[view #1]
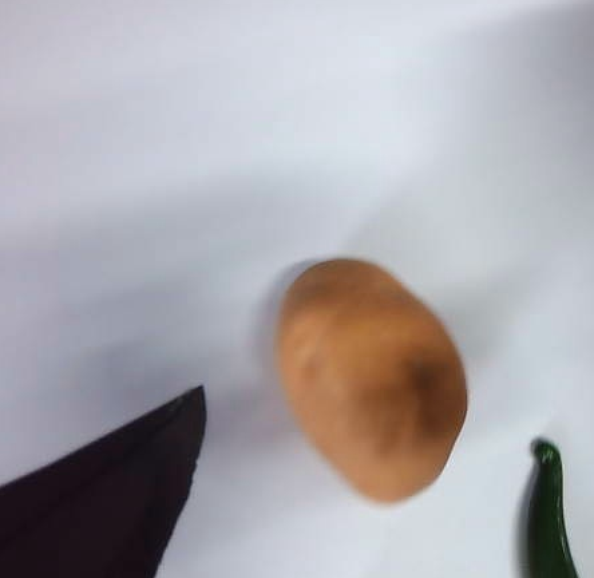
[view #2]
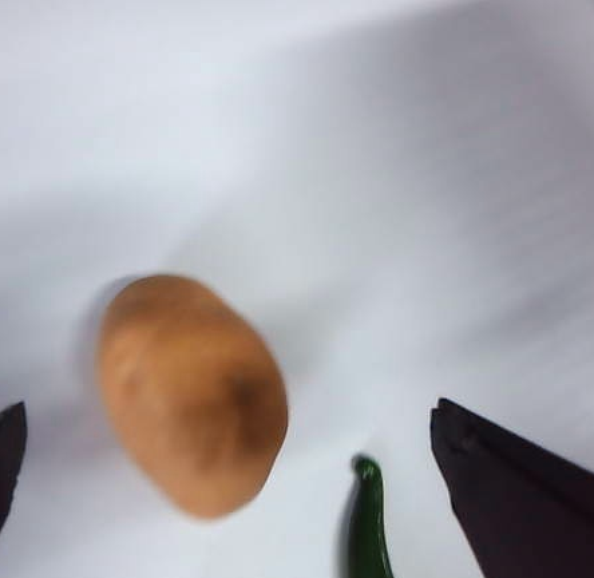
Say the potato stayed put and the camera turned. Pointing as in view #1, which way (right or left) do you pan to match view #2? Right
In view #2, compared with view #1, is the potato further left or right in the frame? Left
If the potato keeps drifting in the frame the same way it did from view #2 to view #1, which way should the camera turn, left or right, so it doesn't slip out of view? Right
